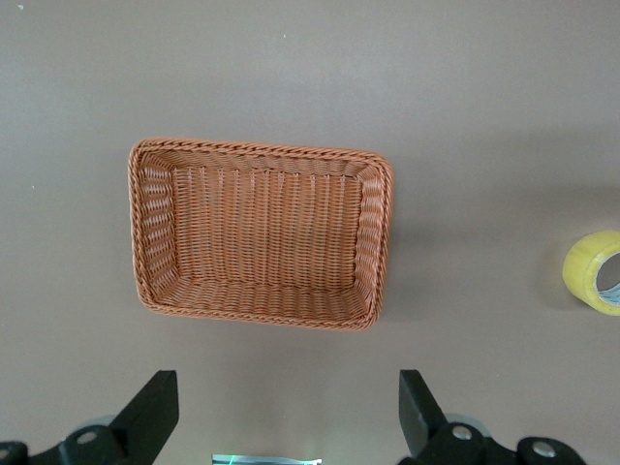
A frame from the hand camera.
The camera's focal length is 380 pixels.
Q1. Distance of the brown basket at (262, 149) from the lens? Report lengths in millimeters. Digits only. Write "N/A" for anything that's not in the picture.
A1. 450

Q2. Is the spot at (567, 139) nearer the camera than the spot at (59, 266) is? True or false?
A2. true

